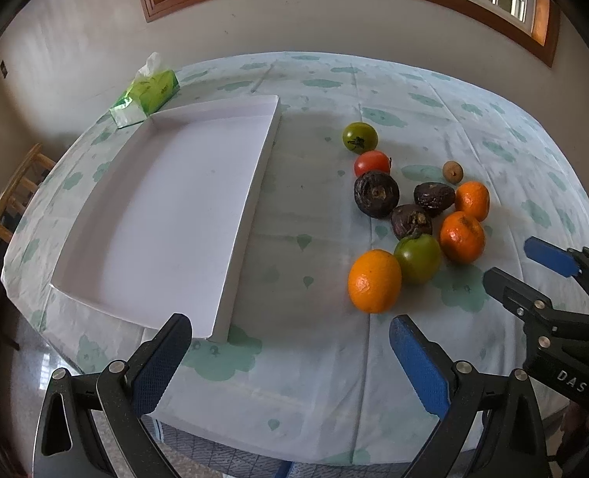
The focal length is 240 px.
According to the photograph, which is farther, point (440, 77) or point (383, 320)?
point (440, 77)

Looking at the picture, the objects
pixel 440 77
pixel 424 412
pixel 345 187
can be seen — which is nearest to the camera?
pixel 424 412

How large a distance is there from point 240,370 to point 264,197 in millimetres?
146

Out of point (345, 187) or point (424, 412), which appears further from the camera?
point (345, 187)

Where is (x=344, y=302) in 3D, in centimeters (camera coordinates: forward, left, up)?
(15.9, -3.5, -4.4)

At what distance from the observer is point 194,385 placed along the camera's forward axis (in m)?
0.132

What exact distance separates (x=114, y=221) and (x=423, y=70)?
69.9 cm

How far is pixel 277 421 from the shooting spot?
0.119m

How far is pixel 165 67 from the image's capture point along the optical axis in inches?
13.66

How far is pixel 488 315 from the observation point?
0.141m

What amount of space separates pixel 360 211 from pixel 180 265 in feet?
0.518

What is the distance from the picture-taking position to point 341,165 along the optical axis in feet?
0.755

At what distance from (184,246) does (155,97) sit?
0.351m

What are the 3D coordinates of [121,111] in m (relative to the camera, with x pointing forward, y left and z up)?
(0.316, 0.324, 0.245)

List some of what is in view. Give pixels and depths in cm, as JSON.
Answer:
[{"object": "white tray", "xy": [246, 213], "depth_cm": 18.0}]

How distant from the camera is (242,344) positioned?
0.148 metres

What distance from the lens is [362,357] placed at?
13.9 cm

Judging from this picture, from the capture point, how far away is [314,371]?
5.34 inches
